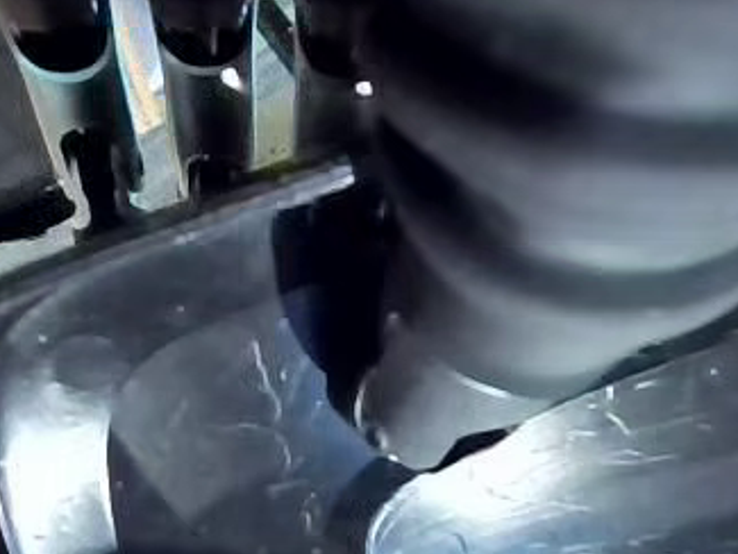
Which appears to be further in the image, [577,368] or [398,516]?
[398,516]

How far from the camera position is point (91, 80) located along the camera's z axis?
0.102 meters

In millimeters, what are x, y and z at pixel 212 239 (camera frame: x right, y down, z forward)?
(-23, -5, 103)

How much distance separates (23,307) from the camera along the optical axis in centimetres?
9.9

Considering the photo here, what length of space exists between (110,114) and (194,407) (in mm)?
50

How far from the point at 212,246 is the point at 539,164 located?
0.055 m

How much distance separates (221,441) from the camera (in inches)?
4.89

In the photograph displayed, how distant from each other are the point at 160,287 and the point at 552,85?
0.070 m

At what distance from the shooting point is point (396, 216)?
81mm

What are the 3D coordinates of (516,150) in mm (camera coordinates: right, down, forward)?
(12, -10, 63)

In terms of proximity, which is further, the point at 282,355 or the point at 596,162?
the point at 282,355

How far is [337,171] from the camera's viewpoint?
0.324 ft

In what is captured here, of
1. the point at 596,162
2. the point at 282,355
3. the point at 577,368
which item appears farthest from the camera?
the point at 282,355

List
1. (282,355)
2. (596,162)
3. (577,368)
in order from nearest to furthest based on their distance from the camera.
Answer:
(596,162) → (577,368) → (282,355)

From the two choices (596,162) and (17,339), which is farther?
(17,339)

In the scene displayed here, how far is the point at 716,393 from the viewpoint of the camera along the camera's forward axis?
6.26 inches

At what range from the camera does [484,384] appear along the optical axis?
0.302ft

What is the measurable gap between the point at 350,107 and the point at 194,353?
0.156ft

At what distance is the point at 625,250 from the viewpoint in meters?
0.067

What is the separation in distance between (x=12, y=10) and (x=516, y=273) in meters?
0.068

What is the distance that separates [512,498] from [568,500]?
1.2 cm

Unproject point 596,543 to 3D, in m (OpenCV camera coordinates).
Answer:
(0.049, 0.058, 0.155)

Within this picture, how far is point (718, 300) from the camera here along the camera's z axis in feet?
0.247
